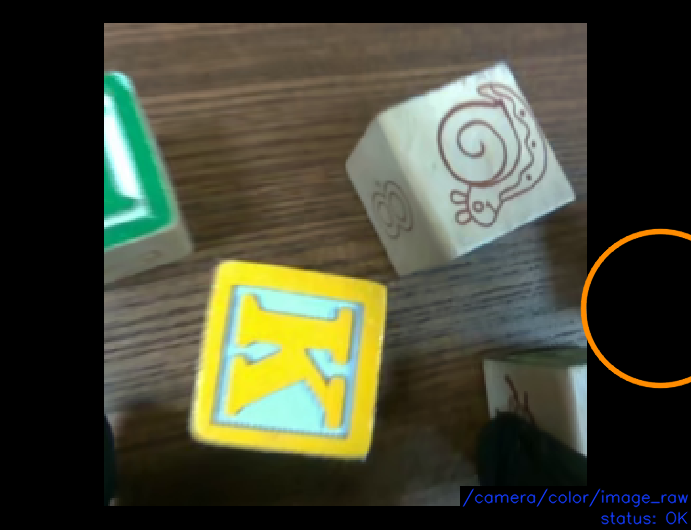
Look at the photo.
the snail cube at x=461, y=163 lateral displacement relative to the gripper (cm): right: 3.0
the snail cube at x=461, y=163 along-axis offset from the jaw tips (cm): 1.8
